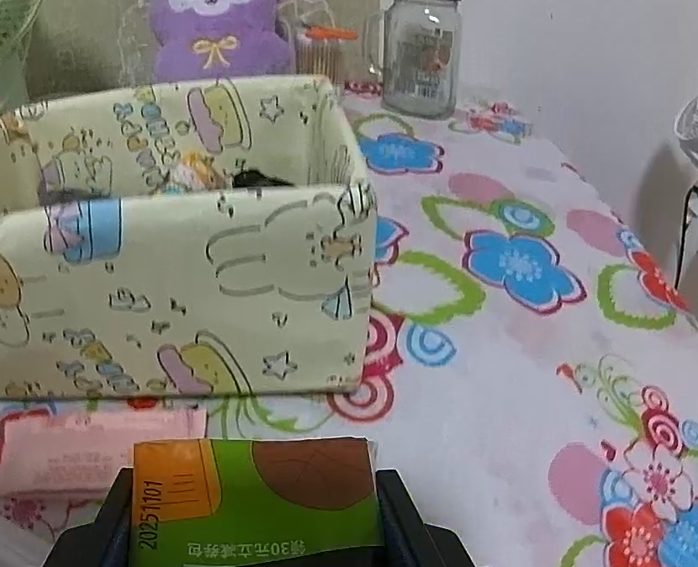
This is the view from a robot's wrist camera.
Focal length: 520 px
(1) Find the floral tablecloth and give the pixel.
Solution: <555, 382>
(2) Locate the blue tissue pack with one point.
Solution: This photo doesn't show any blue tissue pack.
